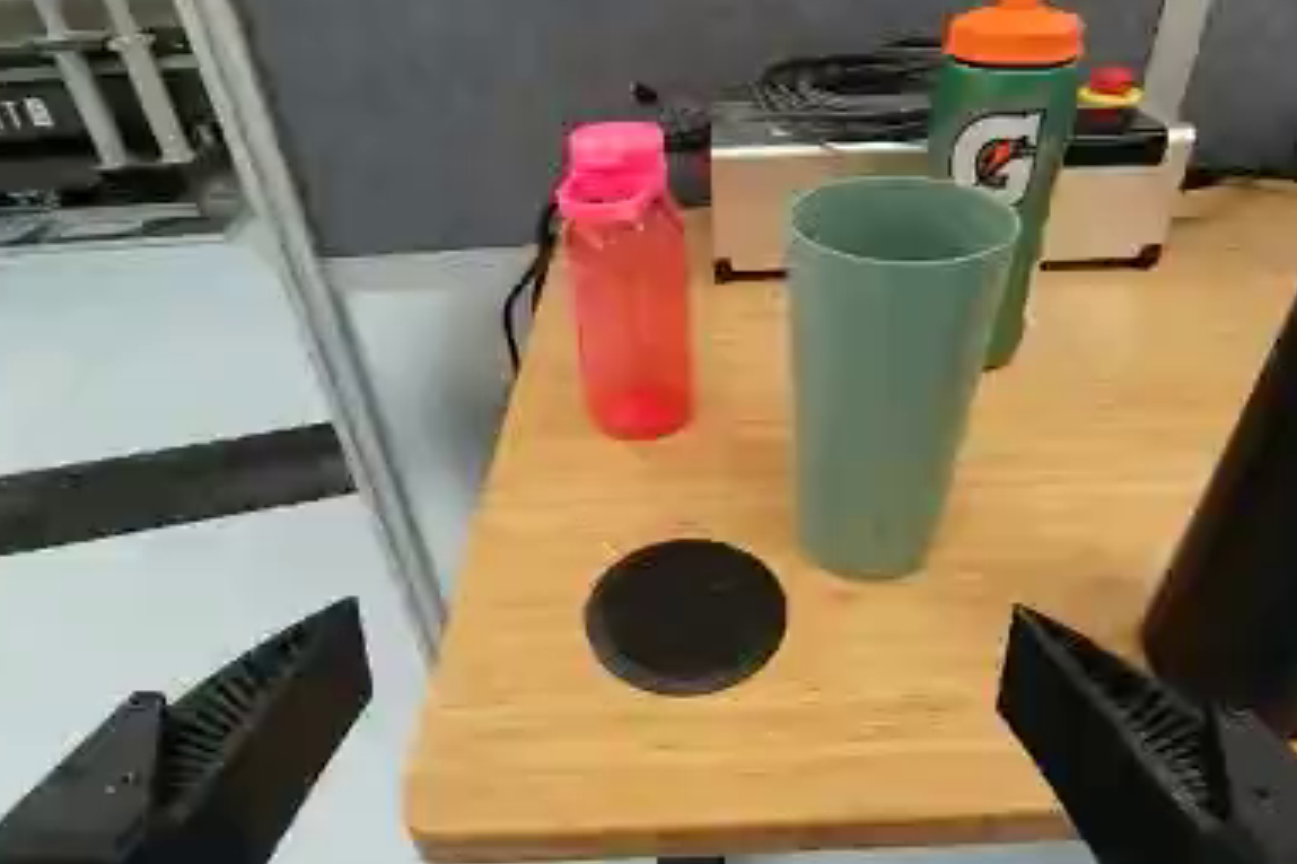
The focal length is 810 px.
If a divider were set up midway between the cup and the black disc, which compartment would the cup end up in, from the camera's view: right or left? Right
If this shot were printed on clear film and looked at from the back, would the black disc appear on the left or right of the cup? Right
